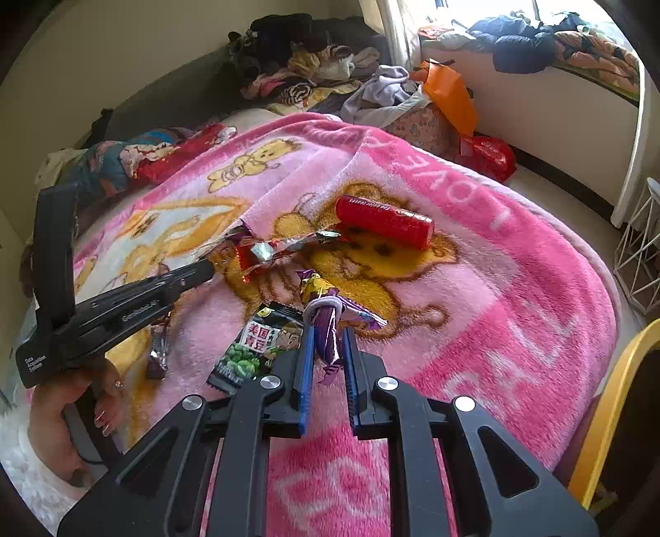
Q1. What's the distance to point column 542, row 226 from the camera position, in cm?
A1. 18.0 cm

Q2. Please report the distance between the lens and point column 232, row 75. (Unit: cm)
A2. 142.7 cm

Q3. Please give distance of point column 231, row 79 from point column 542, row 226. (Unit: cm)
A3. 215.2 cm

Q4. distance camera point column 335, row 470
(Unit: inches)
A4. 4.4 in

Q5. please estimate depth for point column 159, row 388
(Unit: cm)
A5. 16.6 cm

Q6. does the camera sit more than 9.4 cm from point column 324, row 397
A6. yes

